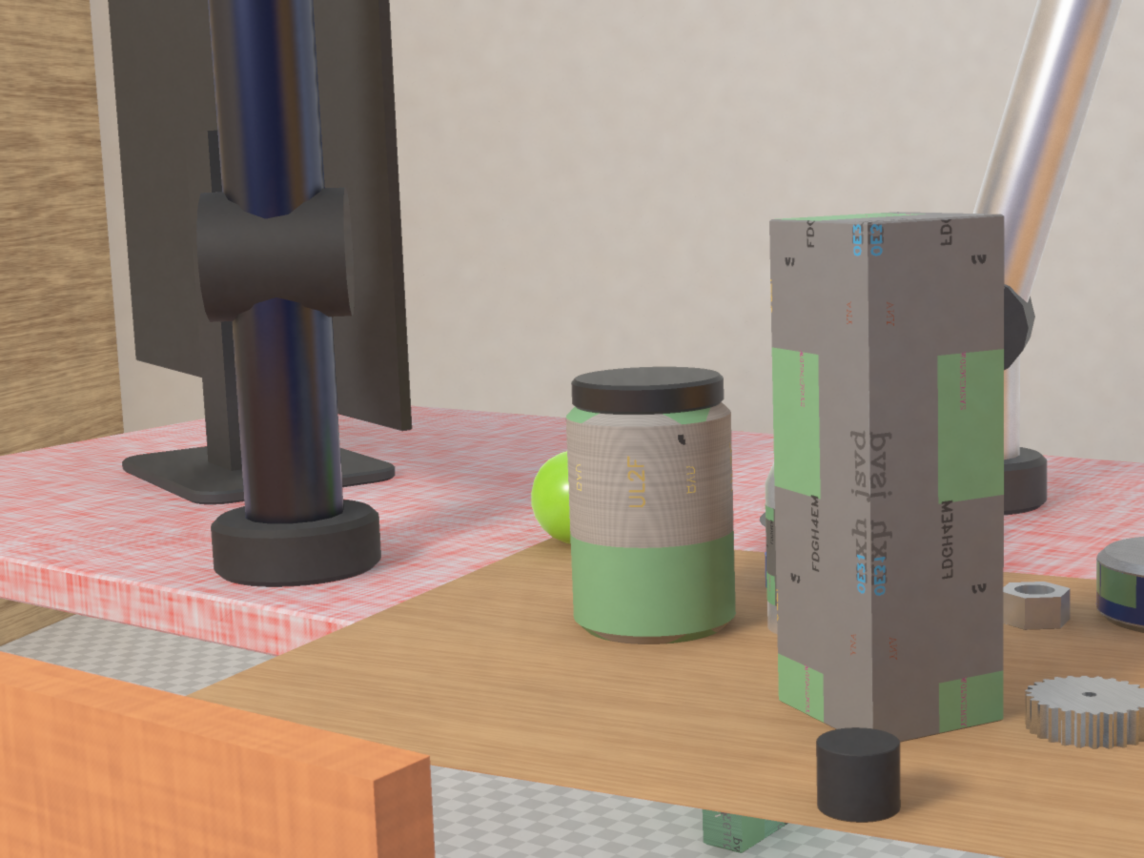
[INFO] the nut seen at x=1036, y=605 to the point at x=4, y=44 dist: 3361 mm.
[INFO] the point at x=347, y=802-to-cylinder seen at x=858, y=774 depth gap: 225 mm.
[INFO] 3D distance between the jar seen at x=651, y=504 and the cylinder seen at x=858, y=774: 254 mm.
[INFO] range the gear seen at x=1086, y=711 to the point at x=738, y=580: 322 mm.
[INFO] camera depth of the gear seen at x=1086, y=711: 710 mm.
[INFO] camera-to-nut seen at x=1036, y=605 distance: 882 mm.
[INFO] measured depth of the point at x=533, y=561: 1076 mm.
[INFO] distance from the point at x=944, y=637 to the point at x=347, y=802: 379 mm.
